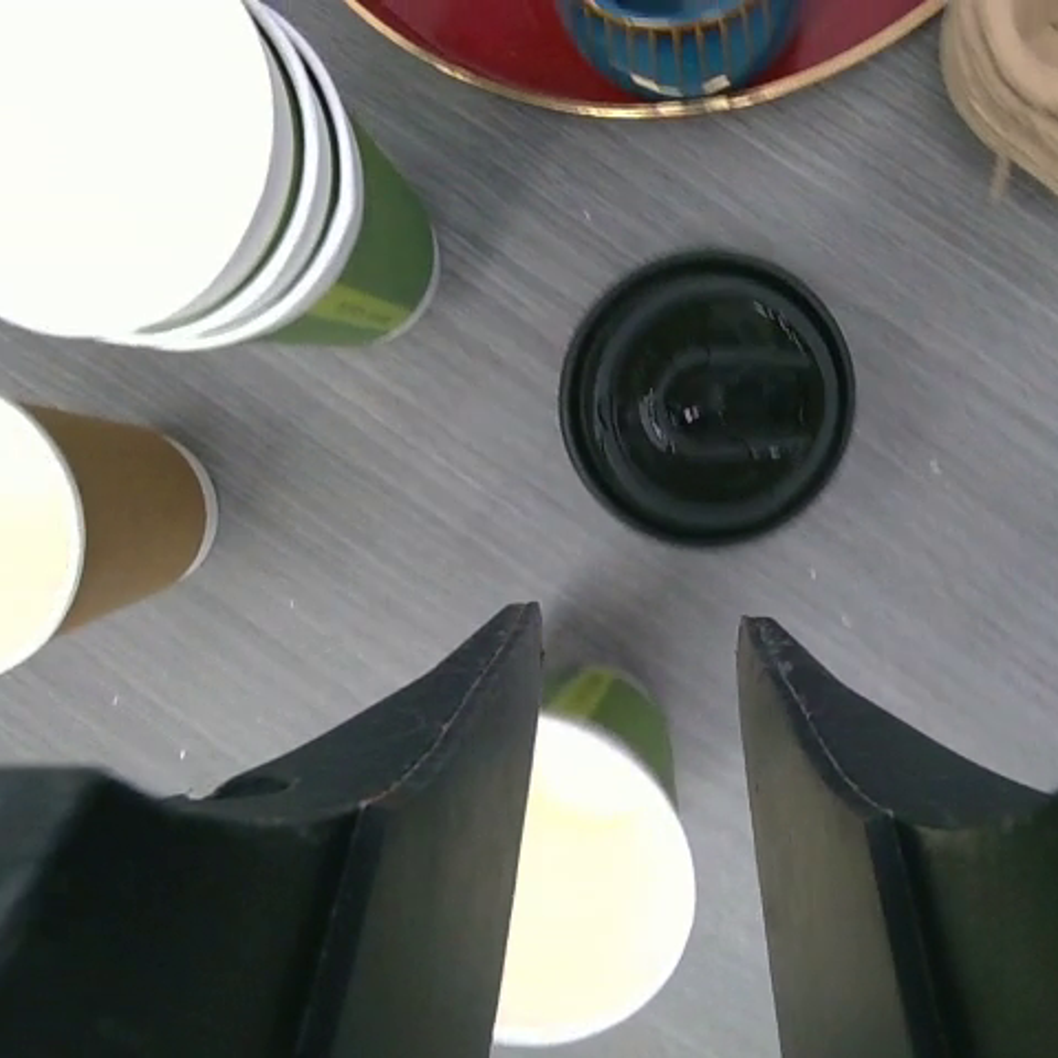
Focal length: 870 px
What width must the gripper clear to close on the black round lid near (x=708, y=373)?
Answer:
3.3 inches
Need to know the nearer one: the top lid near (x=106, y=122) or the cup near (x=78, y=516).
Answer:
The top lid
Find the real distance, not the image one, between the cup near (x=78, y=516) and the red plate near (x=503, y=45).
Answer:
8.3 inches
which one closer to camera, the black round lid near (x=708, y=373) or the red plate?
Answer:
The black round lid
